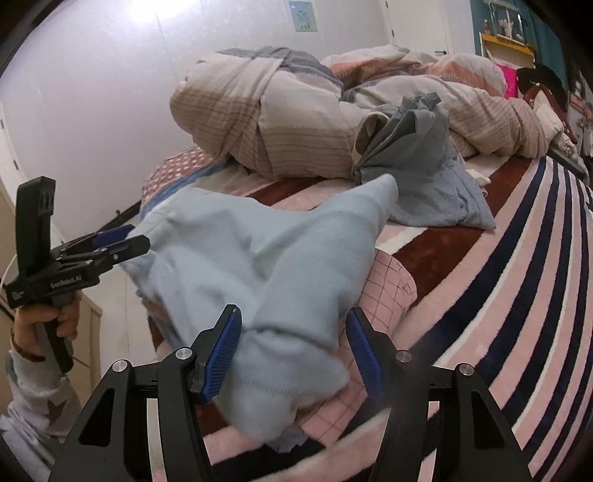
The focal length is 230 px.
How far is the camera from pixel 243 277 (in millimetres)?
166

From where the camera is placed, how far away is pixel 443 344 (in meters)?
0.187

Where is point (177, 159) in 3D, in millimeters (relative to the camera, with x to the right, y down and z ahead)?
(-429, -354, 738)

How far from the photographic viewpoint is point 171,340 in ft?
0.749

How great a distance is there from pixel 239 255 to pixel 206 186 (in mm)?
412

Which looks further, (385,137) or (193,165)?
(193,165)

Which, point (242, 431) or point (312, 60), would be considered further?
point (312, 60)

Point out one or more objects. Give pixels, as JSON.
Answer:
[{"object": "star-print sleeve", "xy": [41, 404]}]

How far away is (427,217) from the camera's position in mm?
309

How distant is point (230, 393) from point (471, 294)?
28.1cm

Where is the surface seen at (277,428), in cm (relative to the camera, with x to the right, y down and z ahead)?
(-0.7, 8.9, 9.1)

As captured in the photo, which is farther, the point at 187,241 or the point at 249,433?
the point at 187,241

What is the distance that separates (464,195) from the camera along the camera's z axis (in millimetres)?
291

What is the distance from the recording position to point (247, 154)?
0.426 meters

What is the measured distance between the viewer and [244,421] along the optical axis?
8.9 centimetres

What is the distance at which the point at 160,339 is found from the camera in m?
0.270

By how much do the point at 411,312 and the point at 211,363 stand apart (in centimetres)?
22.4

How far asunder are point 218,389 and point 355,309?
0.073m
